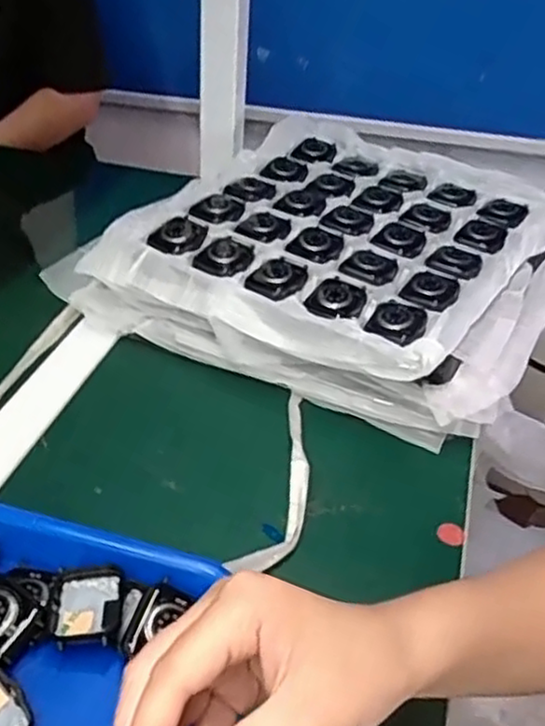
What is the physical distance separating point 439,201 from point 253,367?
22.3cm

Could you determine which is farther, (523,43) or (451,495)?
(523,43)

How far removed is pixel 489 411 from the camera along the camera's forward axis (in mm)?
488

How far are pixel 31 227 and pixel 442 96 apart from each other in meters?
0.75

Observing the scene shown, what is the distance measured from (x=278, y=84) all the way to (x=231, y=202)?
56.9cm

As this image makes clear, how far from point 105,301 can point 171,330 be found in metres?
0.06

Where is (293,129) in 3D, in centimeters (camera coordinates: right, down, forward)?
(1.8, -21.5, 68.3)

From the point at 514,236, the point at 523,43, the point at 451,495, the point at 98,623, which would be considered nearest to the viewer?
the point at 98,623

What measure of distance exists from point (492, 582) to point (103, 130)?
1.12 m

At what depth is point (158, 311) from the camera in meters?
0.56

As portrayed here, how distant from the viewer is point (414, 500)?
0.46 meters

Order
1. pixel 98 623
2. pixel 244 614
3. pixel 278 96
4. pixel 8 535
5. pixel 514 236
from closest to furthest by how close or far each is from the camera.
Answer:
1. pixel 244 614
2. pixel 98 623
3. pixel 8 535
4. pixel 514 236
5. pixel 278 96

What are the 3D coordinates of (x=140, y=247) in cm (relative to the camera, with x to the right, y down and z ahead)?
(-10.4, -8.8, 55.5)

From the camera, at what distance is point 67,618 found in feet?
1.12

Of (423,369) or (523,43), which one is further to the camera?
(523,43)

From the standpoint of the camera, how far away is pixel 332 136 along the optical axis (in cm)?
68.9

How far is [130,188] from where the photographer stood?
1.32m

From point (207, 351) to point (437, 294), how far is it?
0.569 ft

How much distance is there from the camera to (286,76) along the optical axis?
1.08 m

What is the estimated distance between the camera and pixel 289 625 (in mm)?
255

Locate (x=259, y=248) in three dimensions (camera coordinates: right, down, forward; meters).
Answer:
(-0.011, -0.086, 0.553)

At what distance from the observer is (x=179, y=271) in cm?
53.7
